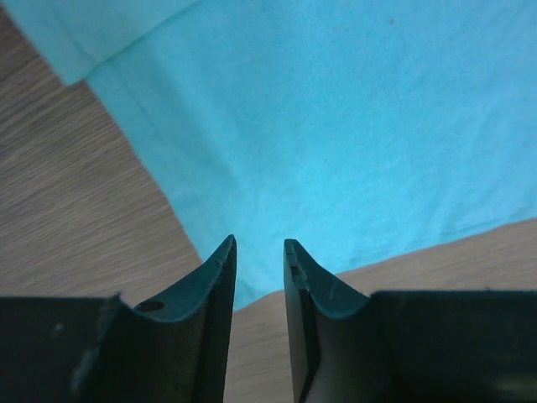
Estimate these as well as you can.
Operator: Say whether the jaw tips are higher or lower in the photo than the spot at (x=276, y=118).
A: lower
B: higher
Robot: A: lower
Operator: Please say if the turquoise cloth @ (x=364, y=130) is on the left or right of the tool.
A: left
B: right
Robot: B: right
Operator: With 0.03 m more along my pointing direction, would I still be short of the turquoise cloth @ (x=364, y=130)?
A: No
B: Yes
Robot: B: Yes
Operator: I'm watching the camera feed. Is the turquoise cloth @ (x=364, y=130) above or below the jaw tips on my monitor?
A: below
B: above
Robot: B: above
